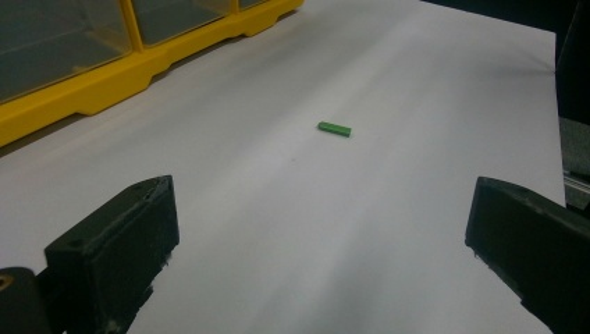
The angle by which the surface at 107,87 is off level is 90°.
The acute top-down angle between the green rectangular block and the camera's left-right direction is 21°.
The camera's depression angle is 46°.
